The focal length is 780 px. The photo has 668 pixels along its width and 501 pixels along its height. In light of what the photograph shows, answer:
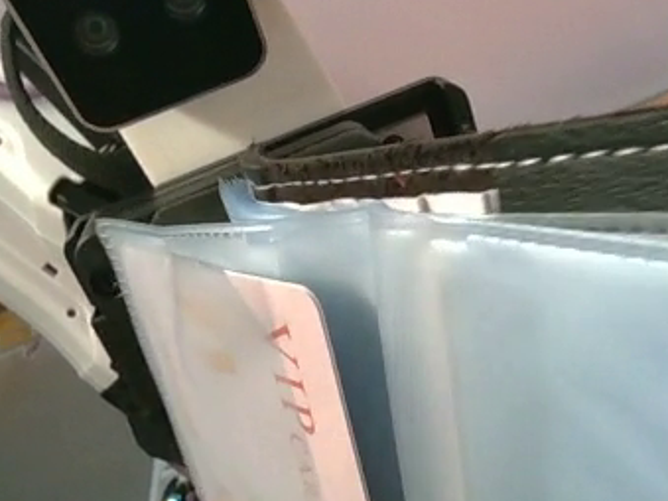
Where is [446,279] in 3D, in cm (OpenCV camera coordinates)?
(1.1, 0.3, 7.4)

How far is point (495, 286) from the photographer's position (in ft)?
0.23

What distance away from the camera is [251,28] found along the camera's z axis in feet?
0.53

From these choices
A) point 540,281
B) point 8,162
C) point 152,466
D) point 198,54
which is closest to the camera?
point 540,281

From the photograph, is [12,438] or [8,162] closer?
[8,162]

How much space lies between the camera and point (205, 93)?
165mm

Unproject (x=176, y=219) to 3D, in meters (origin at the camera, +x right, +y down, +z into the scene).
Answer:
(-0.033, -0.006, 0.165)

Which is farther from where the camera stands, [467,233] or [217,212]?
[217,212]

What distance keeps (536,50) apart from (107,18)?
1.986ft

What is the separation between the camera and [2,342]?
82.0 centimetres

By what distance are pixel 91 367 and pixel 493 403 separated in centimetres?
39.3

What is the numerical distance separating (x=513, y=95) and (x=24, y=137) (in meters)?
0.51

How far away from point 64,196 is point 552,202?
0.27 metres

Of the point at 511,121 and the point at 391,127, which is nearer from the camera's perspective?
the point at 391,127

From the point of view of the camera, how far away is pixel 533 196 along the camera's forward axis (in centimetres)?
6.9

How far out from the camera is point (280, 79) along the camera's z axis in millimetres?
183

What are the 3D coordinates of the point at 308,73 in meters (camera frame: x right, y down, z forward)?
(-0.006, -0.041, 0.187)

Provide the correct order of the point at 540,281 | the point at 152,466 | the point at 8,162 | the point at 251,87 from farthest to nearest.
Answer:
the point at 152,466 > the point at 8,162 > the point at 251,87 > the point at 540,281

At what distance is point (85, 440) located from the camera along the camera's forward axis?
64.3 cm

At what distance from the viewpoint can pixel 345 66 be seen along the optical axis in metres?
0.69

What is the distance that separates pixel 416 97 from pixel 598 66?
579mm

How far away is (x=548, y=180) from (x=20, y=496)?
66.2cm

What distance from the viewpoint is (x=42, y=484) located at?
24.63 inches
